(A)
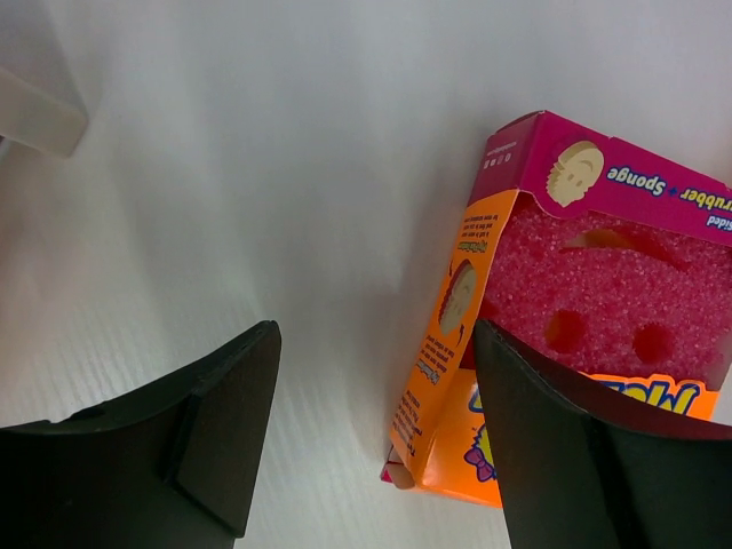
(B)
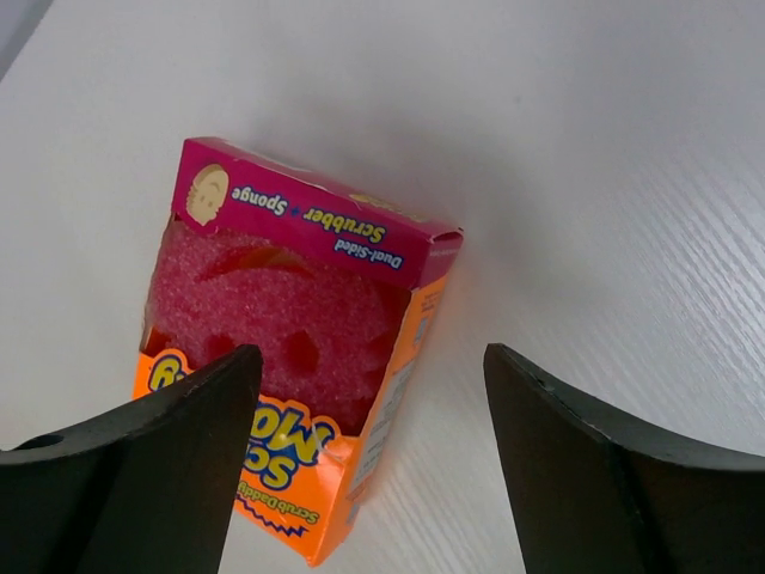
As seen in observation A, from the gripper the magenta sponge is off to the right.
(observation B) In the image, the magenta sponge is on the left.
